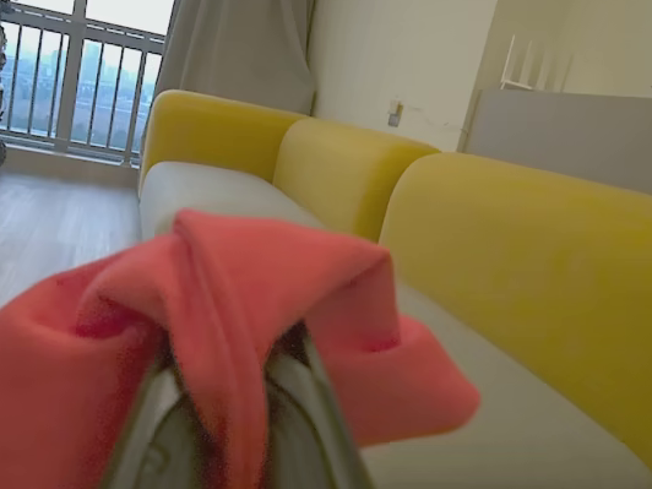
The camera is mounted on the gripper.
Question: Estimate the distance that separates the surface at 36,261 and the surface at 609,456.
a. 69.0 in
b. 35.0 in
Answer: a.

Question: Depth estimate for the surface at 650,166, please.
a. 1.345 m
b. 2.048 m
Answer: a.

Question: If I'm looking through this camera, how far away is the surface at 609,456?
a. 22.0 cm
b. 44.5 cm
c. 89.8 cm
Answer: c.

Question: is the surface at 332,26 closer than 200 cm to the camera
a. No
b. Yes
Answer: a.

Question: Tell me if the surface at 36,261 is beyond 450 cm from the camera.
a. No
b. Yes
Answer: a.

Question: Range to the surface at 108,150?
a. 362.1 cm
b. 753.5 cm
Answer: a.

